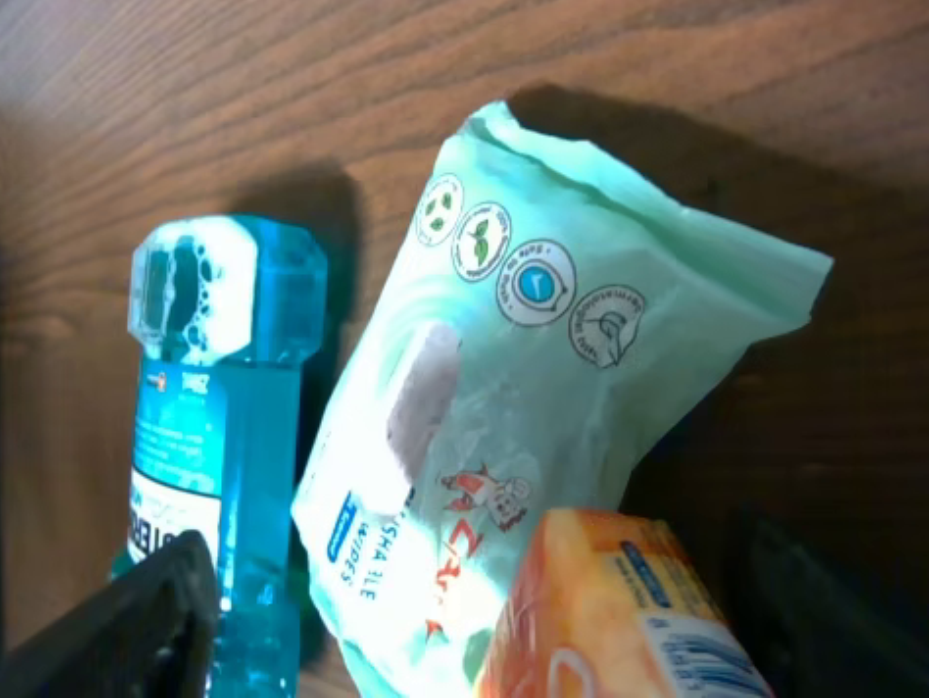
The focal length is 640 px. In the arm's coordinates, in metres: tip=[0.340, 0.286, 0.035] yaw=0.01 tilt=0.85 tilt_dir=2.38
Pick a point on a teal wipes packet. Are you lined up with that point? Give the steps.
Teal wipes packet: at (581, 299)
Where the gripper would land if it went straight down: (507, 559)
Offset right in the picture: about 0.017 m
Offset up in the picture: about 0.041 m
Picture right, in the arm's axes = (cos(yaw), sin(yaw)) = (cos(0.01), sin(0.01)) = (1.000, 0.010)
Picture up, in the arm's axes = (-sin(yaw), cos(yaw)) = (-0.010, 1.000)
Move = offset right * picture right + offset up * picture up = 0.017 * (1.000, 0.010) + 0.041 * (-0.010, 1.000) = (0.017, 0.041) m
Target = tip + move = (0.340, 0.286) + (0.017, 0.041) = (0.357, 0.327) m
Distance to move = sqrt(0.017^2 + 0.041^2) = 0.044 m
Lined up (within 0.02 m)? 0.044 >= 0.02, so no
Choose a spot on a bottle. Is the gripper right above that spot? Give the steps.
Bottle: at (228, 273)
Where the gripper would land if it went straight down: (507, 559)
Offset right in the picture: about -0.076 m
Offset up in the picture: about 0.059 m
Picture right, in the arm's axes = (cos(yaw), sin(yaw)) = (cos(0.01), sin(0.01)) = (1.000, 0.010)
Picture up, in the arm's axes = (-sin(yaw), cos(yaw)) = (-0.010, 1.000)
Move = offset right * picture right + offset up * picture up = -0.076 * (1.000, 0.010) + 0.059 * (-0.010, 1.000) = (-0.077, 0.058) m
Target = tip + move = (0.340, 0.286) + (-0.077, 0.058) = (0.263, 0.344) m
Distance to move = sqrt((-0.077)^2 + 0.058^2) = 0.096 m
Lined up (within 0.02 m)? 0.096 >= 0.02, so no
